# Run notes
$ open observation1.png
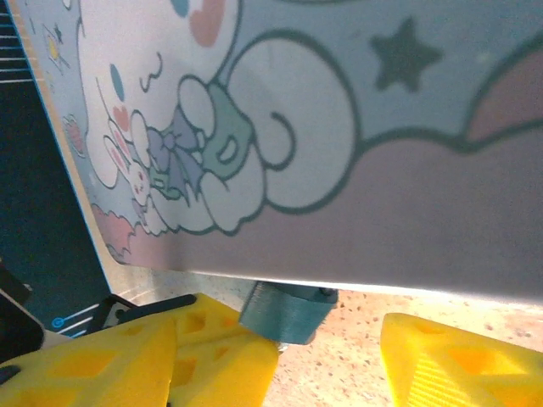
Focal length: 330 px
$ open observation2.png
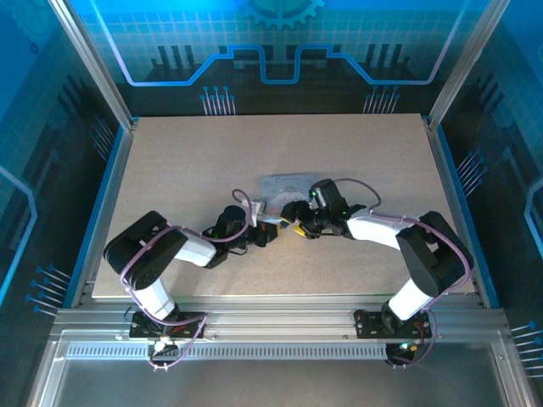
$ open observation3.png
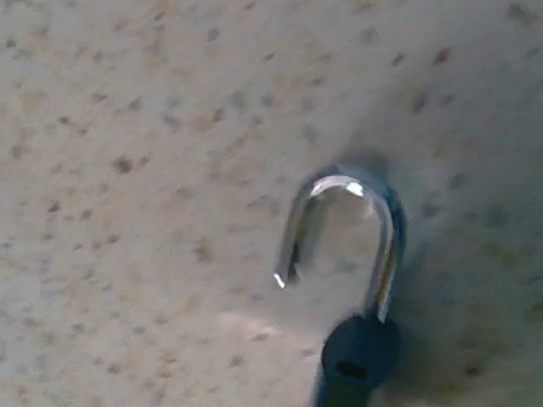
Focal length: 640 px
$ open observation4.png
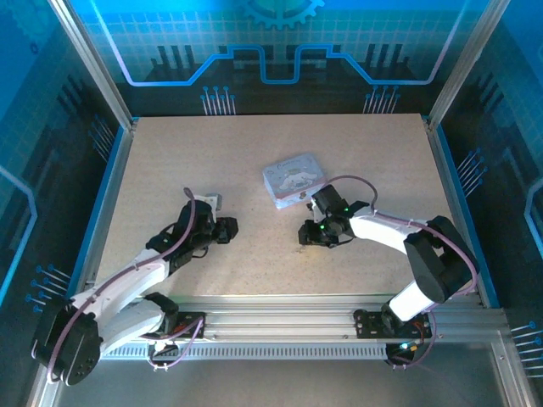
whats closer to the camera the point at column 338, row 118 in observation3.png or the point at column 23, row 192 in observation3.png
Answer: the point at column 338, row 118 in observation3.png
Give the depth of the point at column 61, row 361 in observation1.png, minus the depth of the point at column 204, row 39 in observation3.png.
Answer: -1.8 inches
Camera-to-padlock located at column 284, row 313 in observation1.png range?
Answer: about 4.0 inches
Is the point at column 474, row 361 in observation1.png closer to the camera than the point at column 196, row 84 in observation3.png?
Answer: yes
